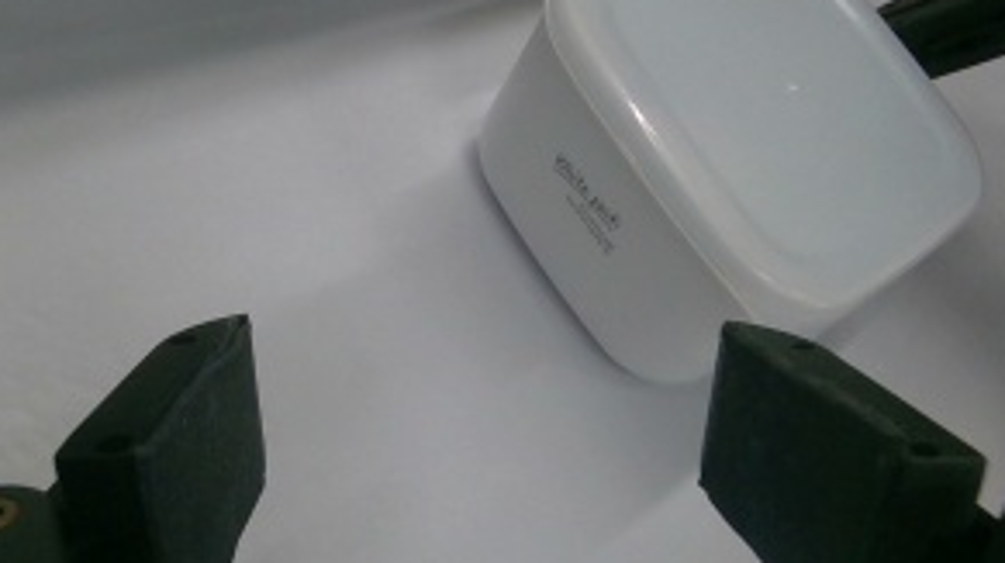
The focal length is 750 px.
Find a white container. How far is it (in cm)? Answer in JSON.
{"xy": [733, 164], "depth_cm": 17.8}
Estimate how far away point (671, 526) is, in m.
0.212
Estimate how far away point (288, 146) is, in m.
0.213
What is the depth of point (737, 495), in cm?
10.2
